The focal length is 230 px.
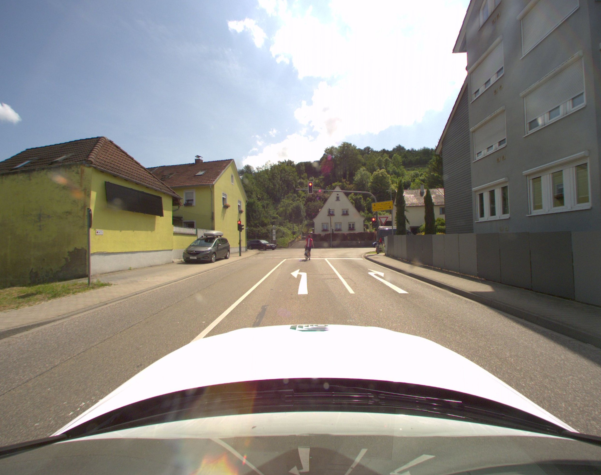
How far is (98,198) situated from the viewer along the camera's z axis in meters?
9.99

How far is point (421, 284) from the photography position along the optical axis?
286 inches

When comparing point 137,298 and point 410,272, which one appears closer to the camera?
point 137,298

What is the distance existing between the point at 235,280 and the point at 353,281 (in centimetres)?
419

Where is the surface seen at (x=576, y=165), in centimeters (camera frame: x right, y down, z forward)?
(762, -197, 627)

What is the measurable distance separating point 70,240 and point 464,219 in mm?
18852

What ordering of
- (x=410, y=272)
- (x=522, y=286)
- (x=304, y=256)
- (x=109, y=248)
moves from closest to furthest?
(x=522, y=286), (x=410, y=272), (x=109, y=248), (x=304, y=256)

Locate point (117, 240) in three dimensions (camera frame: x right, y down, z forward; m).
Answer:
(-8.29, 0.15, 10.86)

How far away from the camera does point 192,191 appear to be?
21.0m

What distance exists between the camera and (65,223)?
994cm

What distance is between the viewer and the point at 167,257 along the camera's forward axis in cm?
1422

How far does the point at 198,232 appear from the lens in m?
17.9

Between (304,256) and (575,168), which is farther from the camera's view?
(304,256)

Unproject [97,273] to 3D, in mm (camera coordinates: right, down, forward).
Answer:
(-8352, 1461, 9888)

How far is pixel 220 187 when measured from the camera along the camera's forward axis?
71.2 feet

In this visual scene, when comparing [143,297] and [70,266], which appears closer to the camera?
[143,297]

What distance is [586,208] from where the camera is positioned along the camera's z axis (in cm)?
600

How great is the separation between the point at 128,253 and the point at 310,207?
67187 mm

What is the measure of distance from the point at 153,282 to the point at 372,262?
10694 mm

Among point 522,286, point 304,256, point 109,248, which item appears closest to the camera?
point 522,286

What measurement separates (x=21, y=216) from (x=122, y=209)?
426 cm

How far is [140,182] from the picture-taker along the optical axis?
12.1 metres

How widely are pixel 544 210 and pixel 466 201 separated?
19.0ft
